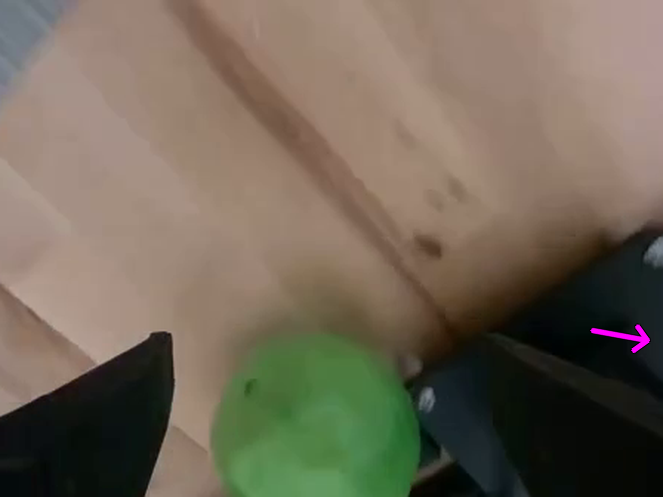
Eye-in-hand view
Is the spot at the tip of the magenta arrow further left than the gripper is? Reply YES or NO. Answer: NO
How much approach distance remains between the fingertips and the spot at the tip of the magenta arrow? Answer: Ignoring sideways offset, the spot at the tip of the magenta arrow is ahead of the fingertips along the tool axis by 7.8 centimeters.
